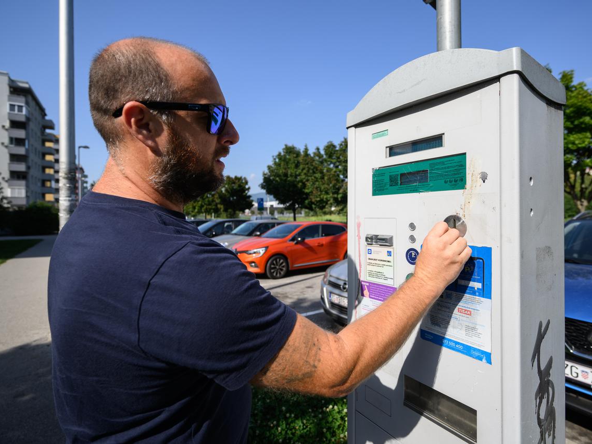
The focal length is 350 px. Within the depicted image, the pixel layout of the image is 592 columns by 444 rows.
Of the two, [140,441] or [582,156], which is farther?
[582,156]

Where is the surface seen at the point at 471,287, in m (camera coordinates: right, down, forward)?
(0.64, 0.24, 1.25)

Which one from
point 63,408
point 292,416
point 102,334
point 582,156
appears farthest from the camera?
point 582,156

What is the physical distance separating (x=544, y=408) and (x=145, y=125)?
1.74 m

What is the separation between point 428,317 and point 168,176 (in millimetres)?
1121

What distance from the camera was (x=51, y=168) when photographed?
185ft

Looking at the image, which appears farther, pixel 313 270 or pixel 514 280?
pixel 313 270

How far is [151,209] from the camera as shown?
106cm

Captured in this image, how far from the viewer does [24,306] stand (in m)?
6.60

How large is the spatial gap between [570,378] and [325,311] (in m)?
3.11

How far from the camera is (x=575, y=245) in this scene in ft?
12.8

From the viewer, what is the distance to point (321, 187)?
22.5 meters

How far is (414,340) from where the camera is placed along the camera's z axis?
4.79ft

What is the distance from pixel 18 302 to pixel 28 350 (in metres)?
3.04

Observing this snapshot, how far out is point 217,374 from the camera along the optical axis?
0.87 metres

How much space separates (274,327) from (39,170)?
6558 cm

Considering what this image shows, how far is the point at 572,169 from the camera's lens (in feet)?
47.1

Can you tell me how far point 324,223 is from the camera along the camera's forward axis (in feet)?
32.1

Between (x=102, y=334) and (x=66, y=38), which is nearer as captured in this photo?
(x=102, y=334)

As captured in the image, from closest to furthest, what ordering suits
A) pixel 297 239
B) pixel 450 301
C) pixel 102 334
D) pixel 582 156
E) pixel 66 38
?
pixel 102 334 < pixel 450 301 < pixel 66 38 < pixel 297 239 < pixel 582 156

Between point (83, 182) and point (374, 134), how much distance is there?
4557 cm

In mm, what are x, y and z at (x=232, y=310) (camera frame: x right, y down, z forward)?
(-154, 216, 847)

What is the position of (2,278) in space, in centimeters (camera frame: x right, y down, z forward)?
(-771, 148, 916)
